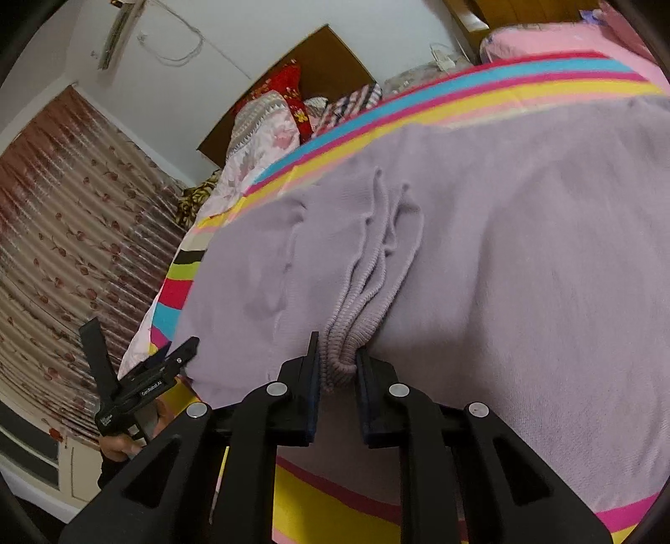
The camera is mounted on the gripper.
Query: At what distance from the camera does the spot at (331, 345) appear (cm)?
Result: Looks like 12 cm.
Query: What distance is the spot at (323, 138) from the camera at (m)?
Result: Looks like 0.45 m.
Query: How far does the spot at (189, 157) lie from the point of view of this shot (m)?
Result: Approximately 1.92 m.
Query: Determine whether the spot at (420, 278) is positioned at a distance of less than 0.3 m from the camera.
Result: Yep.
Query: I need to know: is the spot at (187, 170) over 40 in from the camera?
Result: Yep.
